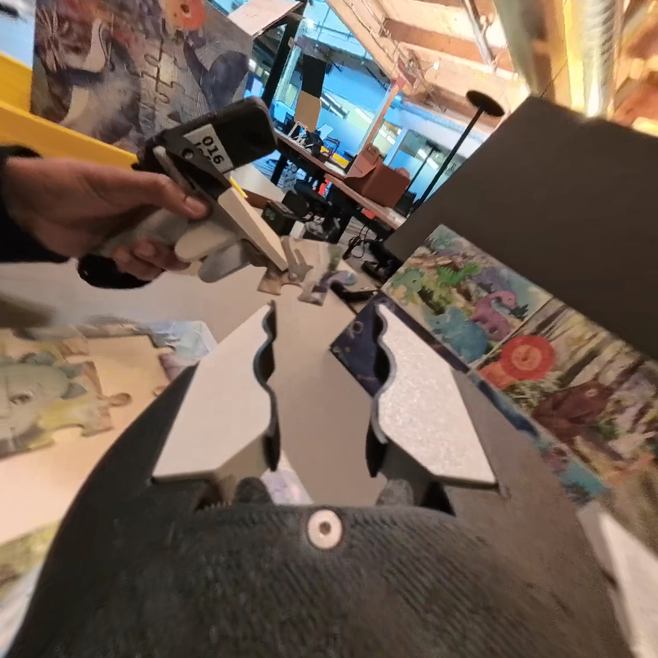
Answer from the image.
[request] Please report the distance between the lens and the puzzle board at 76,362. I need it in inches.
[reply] about 8.5 inches
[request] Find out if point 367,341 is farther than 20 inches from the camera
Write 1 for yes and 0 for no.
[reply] 0
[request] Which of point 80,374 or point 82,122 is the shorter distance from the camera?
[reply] point 80,374
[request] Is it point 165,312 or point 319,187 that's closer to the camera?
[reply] point 165,312
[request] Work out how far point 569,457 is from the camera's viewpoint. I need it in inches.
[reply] about 11.0 inches
